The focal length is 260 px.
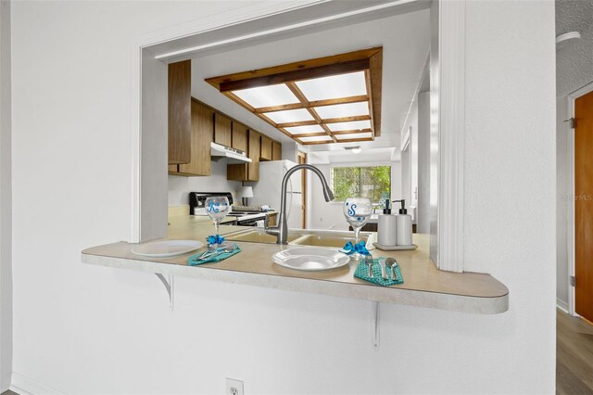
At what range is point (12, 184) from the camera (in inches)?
63.3

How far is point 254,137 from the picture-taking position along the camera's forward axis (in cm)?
458

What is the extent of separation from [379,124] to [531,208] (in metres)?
3.13

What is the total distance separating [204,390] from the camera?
3.92ft

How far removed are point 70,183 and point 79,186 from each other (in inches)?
2.8

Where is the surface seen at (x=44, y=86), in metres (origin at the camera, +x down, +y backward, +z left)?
(-0.63, -1.49, 1.43)

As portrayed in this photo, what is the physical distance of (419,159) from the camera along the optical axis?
270 cm

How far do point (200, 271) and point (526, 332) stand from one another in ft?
3.37

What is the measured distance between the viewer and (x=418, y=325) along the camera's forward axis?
90cm

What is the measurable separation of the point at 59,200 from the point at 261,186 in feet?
11.5

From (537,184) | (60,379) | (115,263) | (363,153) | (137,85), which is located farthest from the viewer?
(363,153)

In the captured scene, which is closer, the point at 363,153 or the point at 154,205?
the point at 154,205

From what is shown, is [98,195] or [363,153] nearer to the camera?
[98,195]

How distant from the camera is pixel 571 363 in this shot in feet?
6.24

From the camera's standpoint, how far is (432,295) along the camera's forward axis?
634 millimetres

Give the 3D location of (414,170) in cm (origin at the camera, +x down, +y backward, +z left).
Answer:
(-33, -316, -143)

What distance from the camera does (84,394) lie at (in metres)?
1.42

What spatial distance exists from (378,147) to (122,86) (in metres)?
5.17

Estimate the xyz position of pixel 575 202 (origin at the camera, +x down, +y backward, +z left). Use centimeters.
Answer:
(5, -262, -279)

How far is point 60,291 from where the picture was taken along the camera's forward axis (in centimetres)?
146

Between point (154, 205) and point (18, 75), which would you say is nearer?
point (154, 205)

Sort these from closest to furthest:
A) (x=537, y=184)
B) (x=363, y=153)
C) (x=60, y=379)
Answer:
(x=537, y=184) → (x=60, y=379) → (x=363, y=153)

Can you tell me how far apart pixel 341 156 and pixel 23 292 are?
6733mm
